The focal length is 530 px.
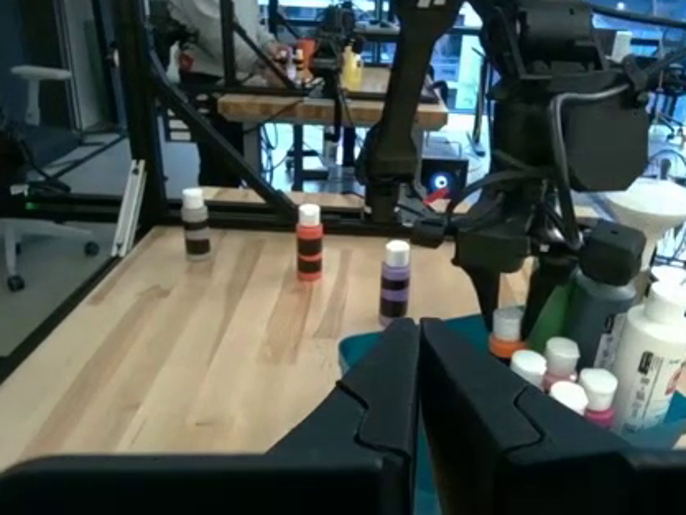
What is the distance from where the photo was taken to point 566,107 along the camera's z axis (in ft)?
1.112

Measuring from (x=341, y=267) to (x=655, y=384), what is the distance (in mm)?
447

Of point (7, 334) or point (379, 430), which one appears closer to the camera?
point (379, 430)

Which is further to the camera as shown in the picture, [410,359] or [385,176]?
[385,176]

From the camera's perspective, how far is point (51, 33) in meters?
3.327

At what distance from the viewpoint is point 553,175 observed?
36.8cm

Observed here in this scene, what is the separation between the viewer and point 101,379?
21.05 inches

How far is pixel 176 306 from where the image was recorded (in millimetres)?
653

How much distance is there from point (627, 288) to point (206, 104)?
1.622 metres

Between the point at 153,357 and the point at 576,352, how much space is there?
16.16 inches

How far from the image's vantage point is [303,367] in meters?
0.555

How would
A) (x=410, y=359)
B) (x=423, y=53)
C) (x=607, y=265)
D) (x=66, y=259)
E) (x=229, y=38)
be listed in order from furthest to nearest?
(x=66, y=259) → (x=229, y=38) → (x=423, y=53) → (x=607, y=265) → (x=410, y=359)

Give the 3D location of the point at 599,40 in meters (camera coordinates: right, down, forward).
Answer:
(0.197, -0.167, 0.395)

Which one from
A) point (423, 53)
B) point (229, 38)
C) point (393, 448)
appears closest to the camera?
point (393, 448)

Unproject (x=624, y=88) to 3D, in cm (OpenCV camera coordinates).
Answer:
(18.4, -11.1, 33.6)

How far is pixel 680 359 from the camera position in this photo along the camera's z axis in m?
0.378

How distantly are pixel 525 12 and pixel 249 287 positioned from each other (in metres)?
0.466

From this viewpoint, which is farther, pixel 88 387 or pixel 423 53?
pixel 423 53

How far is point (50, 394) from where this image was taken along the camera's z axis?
0.515 m

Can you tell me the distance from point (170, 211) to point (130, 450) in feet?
1.568

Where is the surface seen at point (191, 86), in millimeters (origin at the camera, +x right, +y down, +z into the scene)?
(-495, -564, 1792)

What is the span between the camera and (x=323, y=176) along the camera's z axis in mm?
2951

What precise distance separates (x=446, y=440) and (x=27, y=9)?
3820 mm
